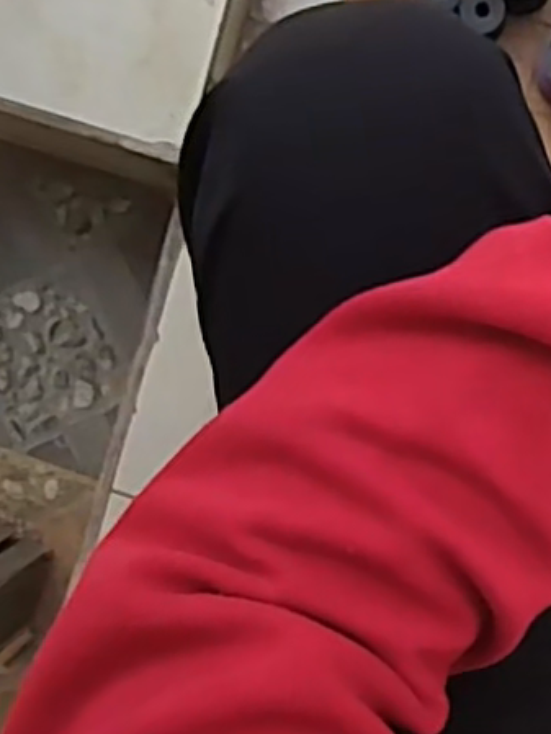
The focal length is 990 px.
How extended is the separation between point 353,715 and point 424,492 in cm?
6.7

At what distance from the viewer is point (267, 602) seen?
28.0cm

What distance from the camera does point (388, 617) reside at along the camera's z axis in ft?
0.967

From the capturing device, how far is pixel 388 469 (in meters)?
0.285

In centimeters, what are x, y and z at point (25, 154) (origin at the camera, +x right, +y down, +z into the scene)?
(-24.3, -20.3, 103.9)

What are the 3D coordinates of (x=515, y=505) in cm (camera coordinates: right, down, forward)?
(7.2, 4.2, 28.7)

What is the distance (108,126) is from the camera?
80.3 centimetres

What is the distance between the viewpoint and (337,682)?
26.5 centimetres

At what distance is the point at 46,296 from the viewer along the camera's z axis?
1.044 metres

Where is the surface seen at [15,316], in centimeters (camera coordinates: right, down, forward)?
(-26.1, -4.6, 104.3)

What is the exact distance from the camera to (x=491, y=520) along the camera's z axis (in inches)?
11.38

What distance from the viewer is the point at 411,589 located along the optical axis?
29.4 centimetres

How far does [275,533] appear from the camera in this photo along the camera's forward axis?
0.286 m
